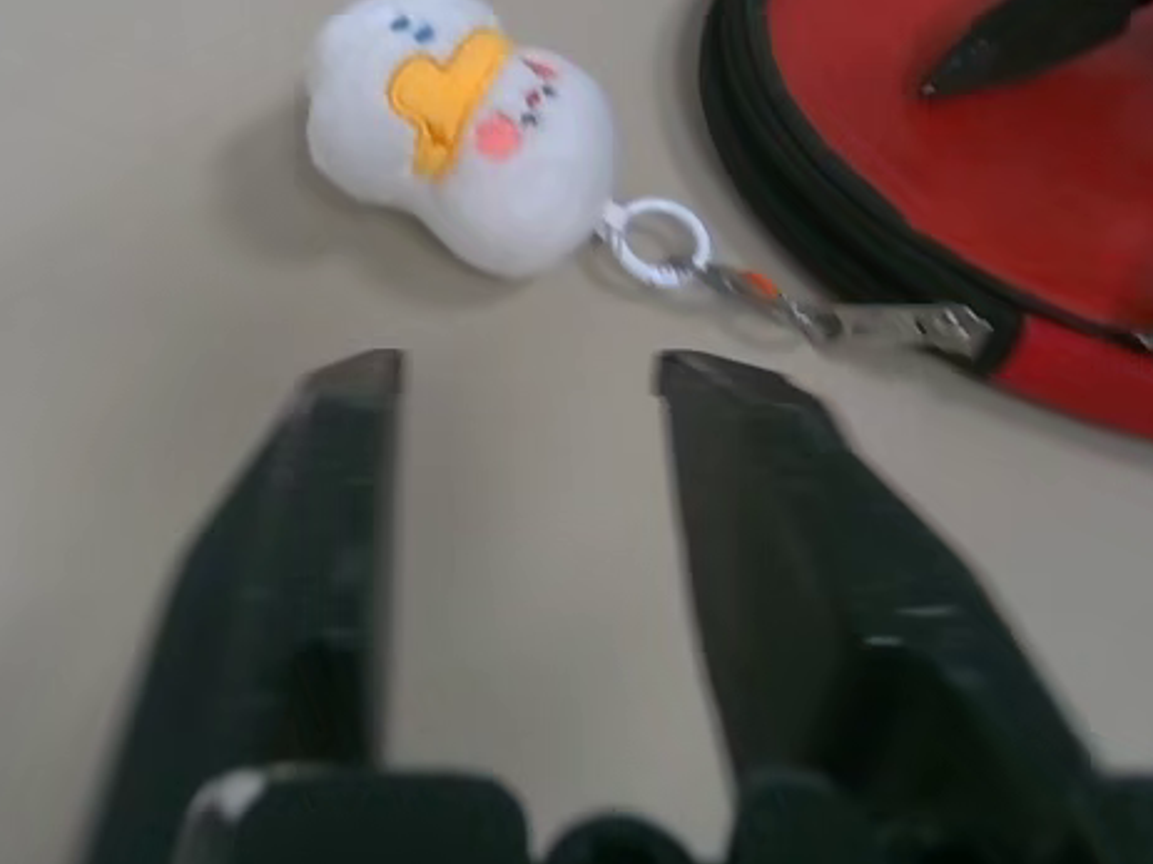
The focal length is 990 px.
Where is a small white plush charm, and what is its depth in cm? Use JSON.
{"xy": [456, 125], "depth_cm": 19.2}
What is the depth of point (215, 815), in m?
0.061
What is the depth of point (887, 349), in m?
0.206
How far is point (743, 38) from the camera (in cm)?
23.2
